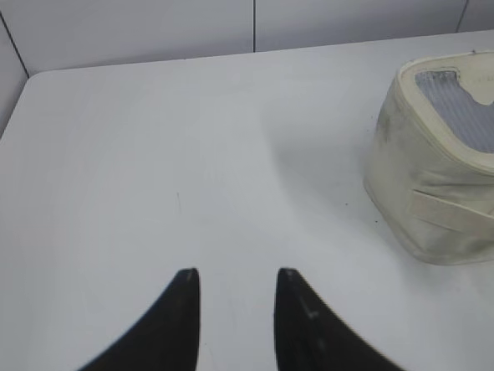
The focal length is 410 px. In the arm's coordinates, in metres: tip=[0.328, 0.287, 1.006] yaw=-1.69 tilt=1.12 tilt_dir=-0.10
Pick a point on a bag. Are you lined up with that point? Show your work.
Bag: at (435, 167)
Going straight down, the gripper lands: below the image
Error right in the image ≈ 0.156 m
Error up in the image ≈ 0.182 m
Image right, in the arm's axes = (cos(yaw), sin(yaw)) = (cos(-1.69), sin(-1.69)) = (-0.119, -0.993)
Image up, in the arm's axes = (-sin(yaw), cos(yaw)) = (0.993, -0.119)
Move = error right × image right + error up × image up = 0.156 × (-0.119, -0.993) + 0.182 × (0.993, -0.119) = (0.162, -0.177) m
Goal = tip + move = (0.328, 0.287) + (0.162, -0.177) = (0.490, 0.110) m
Distance to move = √(0.162² + (-0.177)²) = 0.240 m
Lined up (within 0.02 m)? 0.240 ≥ 0.02, so no
